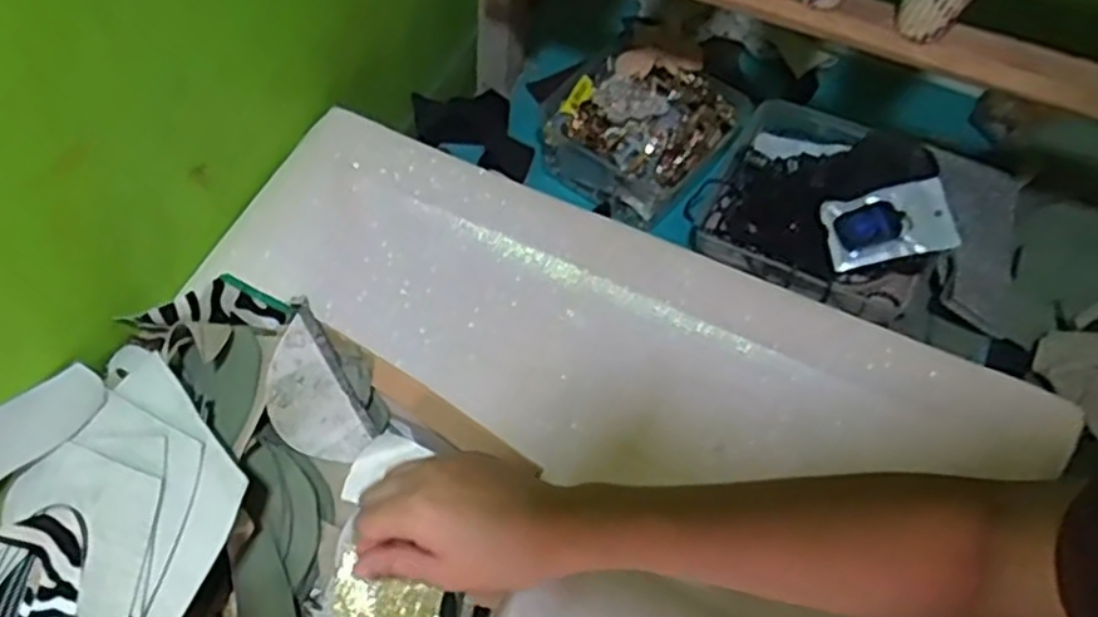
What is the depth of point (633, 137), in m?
0.801
